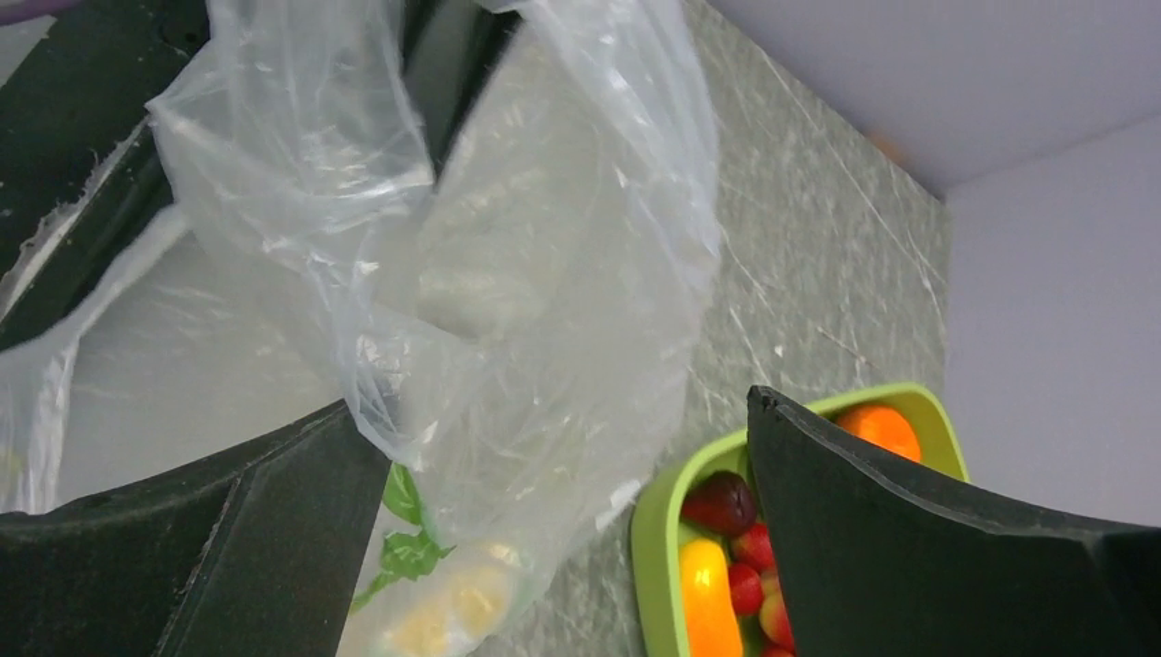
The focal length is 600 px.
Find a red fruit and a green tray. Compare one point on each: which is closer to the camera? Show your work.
Red fruit: pixel (748, 596), depth ≈ 44.5 cm
Green tray: pixel (663, 534), depth ≈ 37.3 cm
Depths: 37.3 < 44.5
Closer: green tray
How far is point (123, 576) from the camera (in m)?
0.06
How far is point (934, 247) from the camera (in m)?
0.76
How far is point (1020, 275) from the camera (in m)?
0.69
